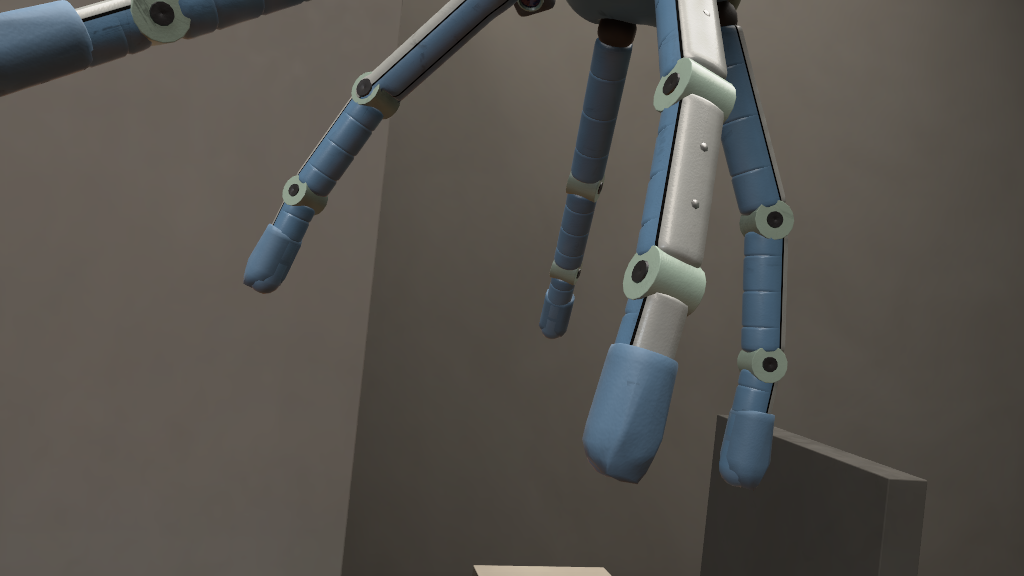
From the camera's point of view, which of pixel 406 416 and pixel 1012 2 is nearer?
pixel 406 416

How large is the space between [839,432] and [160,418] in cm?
206.0

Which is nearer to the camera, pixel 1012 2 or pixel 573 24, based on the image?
pixel 573 24

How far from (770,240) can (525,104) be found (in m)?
1.857

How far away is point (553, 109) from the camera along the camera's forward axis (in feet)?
6.777

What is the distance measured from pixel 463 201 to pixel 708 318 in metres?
0.784

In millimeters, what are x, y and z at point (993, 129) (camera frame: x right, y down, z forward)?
(1526, -502, 2410)

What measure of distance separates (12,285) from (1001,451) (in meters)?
2.730

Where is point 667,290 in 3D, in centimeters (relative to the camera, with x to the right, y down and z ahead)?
(3.2, 0.1, 15.6)

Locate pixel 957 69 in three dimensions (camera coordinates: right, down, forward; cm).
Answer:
(139.0, -68.2, 237.2)

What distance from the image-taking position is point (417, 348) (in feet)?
6.543

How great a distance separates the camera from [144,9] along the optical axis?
16.7 centimetres

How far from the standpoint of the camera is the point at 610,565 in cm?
213.8

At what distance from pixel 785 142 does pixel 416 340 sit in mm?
1221

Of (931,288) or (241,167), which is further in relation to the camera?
(931,288)

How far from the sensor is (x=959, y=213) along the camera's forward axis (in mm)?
2388

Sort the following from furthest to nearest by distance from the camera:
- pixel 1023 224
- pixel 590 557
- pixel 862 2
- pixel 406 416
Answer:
pixel 1023 224, pixel 862 2, pixel 590 557, pixel 406 416

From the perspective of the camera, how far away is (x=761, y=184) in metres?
0.253

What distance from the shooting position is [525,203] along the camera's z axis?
2054mm

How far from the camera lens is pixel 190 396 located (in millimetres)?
788

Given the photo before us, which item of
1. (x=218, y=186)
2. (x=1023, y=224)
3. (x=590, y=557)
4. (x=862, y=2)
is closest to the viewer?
(x=218, y=186)

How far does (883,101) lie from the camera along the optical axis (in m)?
2.312
